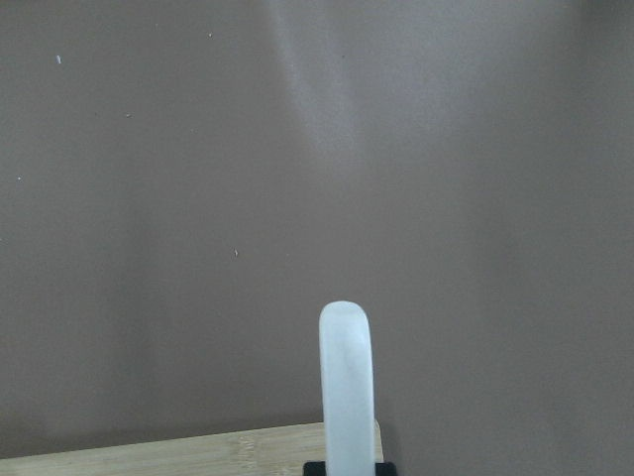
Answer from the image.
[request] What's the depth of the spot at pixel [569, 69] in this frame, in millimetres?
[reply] 373 millimetres
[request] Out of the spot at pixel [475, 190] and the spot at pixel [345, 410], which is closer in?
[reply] the spot at pixel [345, 410]
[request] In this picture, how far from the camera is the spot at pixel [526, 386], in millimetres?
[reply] 317 millimetres
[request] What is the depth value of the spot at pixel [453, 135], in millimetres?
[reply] 353 millimetres
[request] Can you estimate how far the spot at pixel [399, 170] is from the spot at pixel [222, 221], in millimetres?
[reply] 135 millimetres
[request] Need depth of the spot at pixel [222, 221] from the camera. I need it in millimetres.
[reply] 325 millimetres
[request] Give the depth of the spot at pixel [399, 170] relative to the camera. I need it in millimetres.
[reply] 343 millimetres
